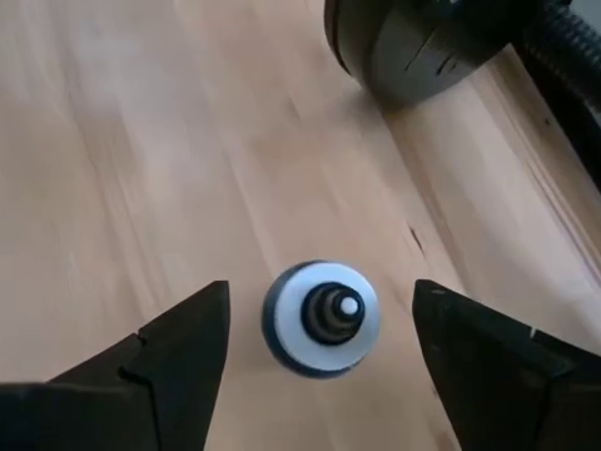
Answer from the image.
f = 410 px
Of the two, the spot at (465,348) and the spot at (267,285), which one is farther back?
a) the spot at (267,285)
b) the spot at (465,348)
a
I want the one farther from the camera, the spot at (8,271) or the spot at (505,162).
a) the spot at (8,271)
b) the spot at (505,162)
b
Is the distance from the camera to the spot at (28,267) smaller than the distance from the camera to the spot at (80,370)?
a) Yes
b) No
b
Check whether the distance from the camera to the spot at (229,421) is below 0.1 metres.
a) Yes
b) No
b
